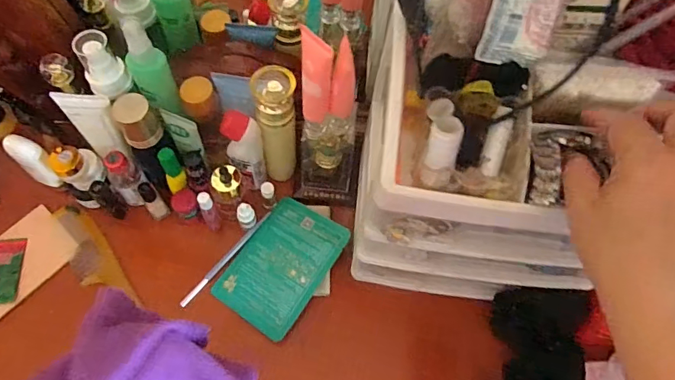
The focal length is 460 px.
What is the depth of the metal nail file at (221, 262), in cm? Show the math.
Opposite edges: (271, 212), (180, 307)
True size ≈ 15.4 cm
Size in pixels = sqrt((271 - 180)^2 + (307 - 212)^2) = 132 px
Depth = focal length * true size / size in pixels = 460 * 15.4 / 132 = 53.7 cm
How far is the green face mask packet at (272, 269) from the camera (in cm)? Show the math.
Opposite edges: (321, 215), (242, 319)
True size ≈ 15.0 cm
Size in pixels = sqrt((321 - 242)^2 + (319 - 215)^2) = 131 px
Depth = focal length * true size / size in pixels = 460 * 15.0 / 131 = 52.7 cm
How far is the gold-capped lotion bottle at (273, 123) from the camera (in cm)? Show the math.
Opposite edges: (273, 64), (273, 181)
True size ≈ 13.2 cm
Size in pixels = 181 - 64 = 117 px
Depth = focal length * true size / size in pixels = 460 * 13.2 / 117 = 51.9 cm
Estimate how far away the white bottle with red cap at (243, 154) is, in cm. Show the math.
Opposite edges: (233, 109), (256, 190)
True size ≈ 9.5 cm
Size in pixels = sqrt((256 - 233)^2 + (190 - 109)^2) = 84 px
Depth = focal length * true size / size in pixels = 460 * 9.5 / 84 = 52.0 cm
